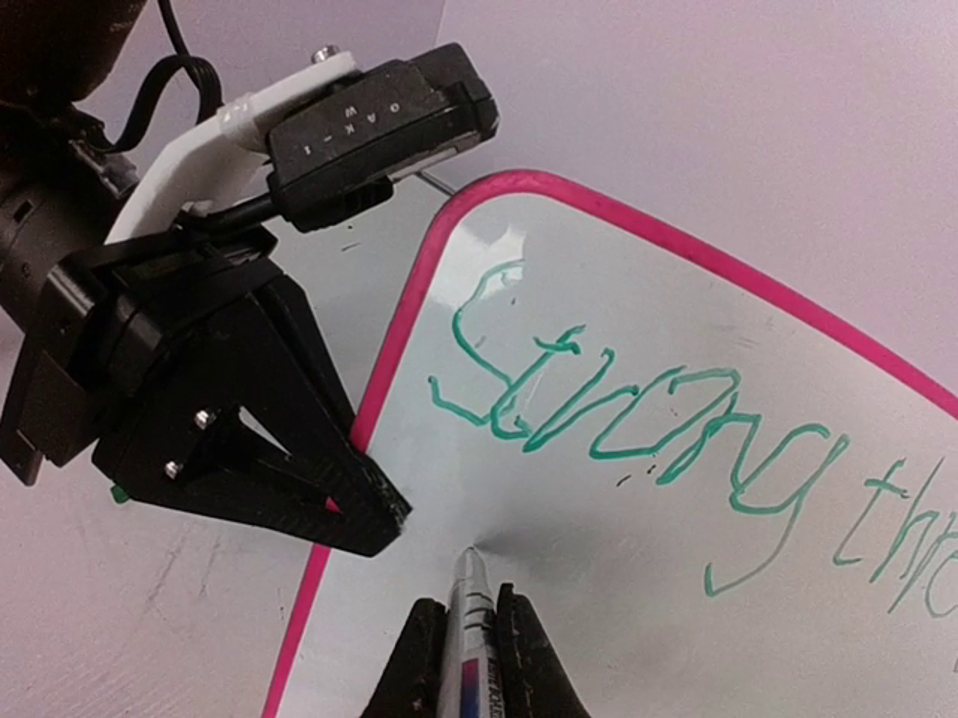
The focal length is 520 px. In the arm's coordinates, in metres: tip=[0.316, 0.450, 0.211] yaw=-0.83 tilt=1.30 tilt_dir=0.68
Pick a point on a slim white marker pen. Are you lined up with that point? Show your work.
Slim white marker pen: pixel (472, 600)
Spot straight below the gripper: (479, 619)
Offset right in the image: about -0.003 m
Offset up in the image: about 0.001 m
Image right, in the arm's axes = (cos(yaw), sin(yaw)) = (cos(-0.83), sin(-0.83)) = (0.675, -0.738)
Image up, in the arm's axes = (-sin(yaw), cos(yaw)) = (0.738, 0.675)
Move = offset right * image right + offset up * image up = -0.003 * (0.675, -0.738) + 0.001 * (0.738, 0.675) = (-0.001, 0.003) m
Target = tip + move = (0.316, 0.450) + (-0.001, 0.003) = (0.315, 0.453) m
Distance to move = sqrt((-0.001)^2 + 0.003^2) = 0.003 m
Lined up (within 0.02 m)? 0.003 < 0.02, so yes
